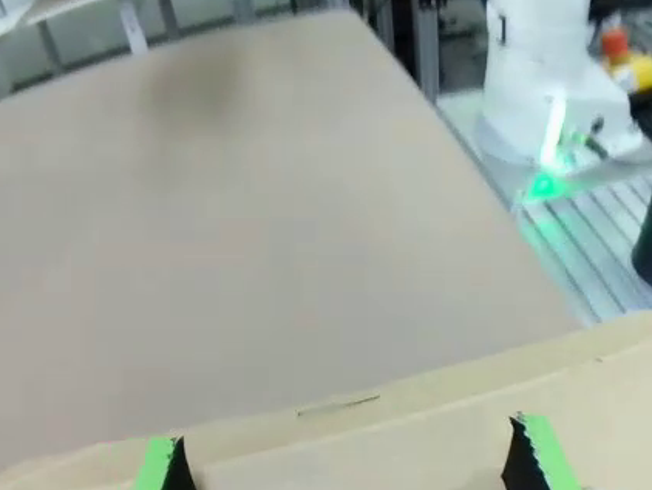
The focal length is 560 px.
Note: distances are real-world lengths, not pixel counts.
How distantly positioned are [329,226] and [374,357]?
11.2 cm

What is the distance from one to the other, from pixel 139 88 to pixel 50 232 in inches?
9.06

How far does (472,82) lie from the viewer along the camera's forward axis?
81.83 inches

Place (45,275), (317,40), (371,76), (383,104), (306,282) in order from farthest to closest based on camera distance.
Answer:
(317,40) → (371,76) → (383,104) → (45,275) → (306,282)

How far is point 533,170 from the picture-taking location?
60.4cm

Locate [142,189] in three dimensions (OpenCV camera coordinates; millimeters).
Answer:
(-148, -47, 439)

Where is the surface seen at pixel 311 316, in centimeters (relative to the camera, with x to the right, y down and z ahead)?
(-0.9, 4.2, 32.7)

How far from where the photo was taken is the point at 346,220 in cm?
38.3

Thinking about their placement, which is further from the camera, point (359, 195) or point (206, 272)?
point (359, 195)

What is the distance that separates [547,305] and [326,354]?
0.438 ft

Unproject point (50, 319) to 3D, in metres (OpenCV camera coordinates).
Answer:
(-0.188, 0.047, 0.348)

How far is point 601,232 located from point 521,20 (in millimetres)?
235

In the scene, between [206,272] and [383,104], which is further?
[383,104]

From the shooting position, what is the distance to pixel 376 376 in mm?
292

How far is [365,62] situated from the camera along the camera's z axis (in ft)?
1.822

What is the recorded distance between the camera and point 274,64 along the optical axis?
57.5 centimetres

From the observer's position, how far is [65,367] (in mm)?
317

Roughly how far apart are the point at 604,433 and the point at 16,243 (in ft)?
1.423

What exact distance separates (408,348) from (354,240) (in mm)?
93

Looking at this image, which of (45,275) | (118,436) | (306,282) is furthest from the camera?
(45,275)

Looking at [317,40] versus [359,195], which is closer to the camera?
[359,195]

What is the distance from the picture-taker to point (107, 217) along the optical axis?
419 millimetres

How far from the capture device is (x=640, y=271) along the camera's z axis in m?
0.494
